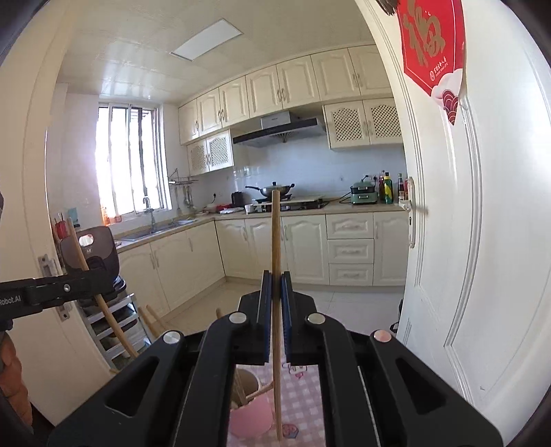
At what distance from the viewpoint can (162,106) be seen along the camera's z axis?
2.134 metres

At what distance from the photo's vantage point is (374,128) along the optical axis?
1608 mm

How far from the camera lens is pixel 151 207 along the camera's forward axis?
206.5cm

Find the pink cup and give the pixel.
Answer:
(249, 413)

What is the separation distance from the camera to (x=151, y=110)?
210.3cm

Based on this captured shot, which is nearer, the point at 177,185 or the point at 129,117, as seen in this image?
the point at 129,117

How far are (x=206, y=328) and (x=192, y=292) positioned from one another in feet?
1.634

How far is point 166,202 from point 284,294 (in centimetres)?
261.3

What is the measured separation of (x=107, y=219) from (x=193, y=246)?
37.77 inches

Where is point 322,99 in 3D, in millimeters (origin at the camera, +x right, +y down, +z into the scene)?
(425, -1113, 1644)

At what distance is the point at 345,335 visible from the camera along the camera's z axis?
2.67 inches

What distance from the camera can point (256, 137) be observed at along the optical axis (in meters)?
1.941

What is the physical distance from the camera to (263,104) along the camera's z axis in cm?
188.0

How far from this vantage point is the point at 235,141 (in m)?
2.033

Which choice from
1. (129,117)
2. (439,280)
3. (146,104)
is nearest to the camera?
(439,280)

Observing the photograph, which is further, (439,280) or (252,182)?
(252,182)

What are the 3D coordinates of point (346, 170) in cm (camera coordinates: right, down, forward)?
(74.2, -55.2, 206.5)

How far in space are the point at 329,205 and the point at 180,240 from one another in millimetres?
1405
